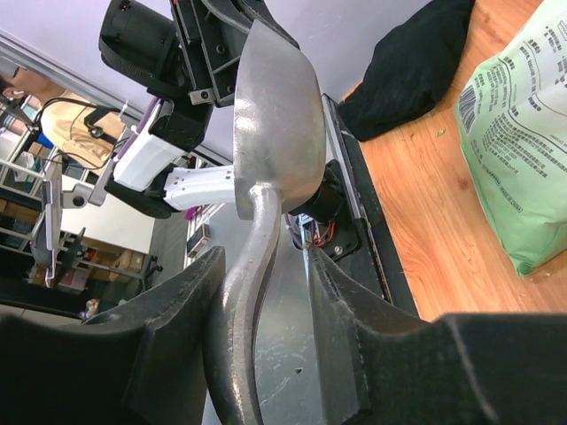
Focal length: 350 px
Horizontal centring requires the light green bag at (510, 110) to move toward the left.
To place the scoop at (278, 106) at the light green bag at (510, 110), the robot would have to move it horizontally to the right in the image.
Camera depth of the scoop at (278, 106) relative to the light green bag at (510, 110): closer.
